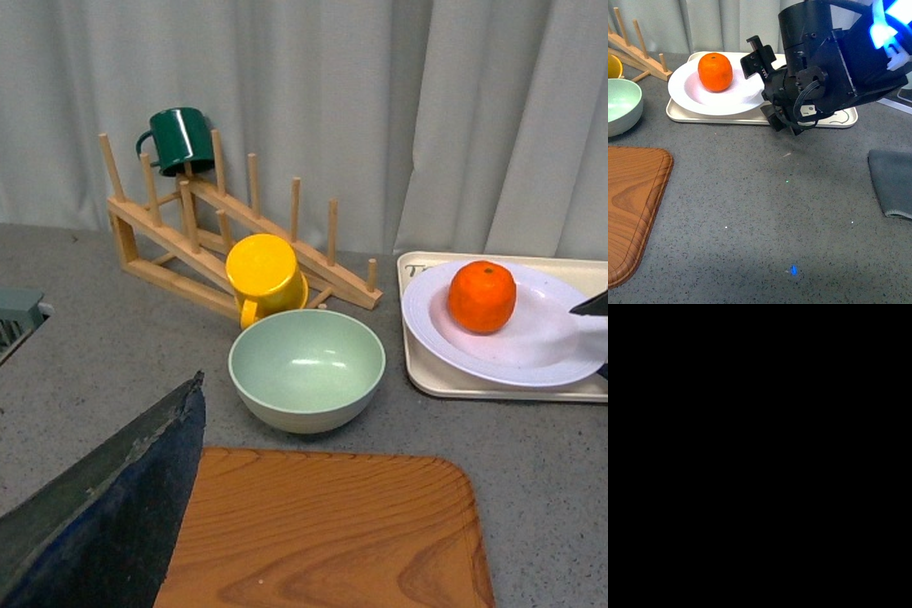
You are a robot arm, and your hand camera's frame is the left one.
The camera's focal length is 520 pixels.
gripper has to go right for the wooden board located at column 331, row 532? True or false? False
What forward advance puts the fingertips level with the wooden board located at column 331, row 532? 0.163 m
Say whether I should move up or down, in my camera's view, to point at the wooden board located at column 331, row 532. Down
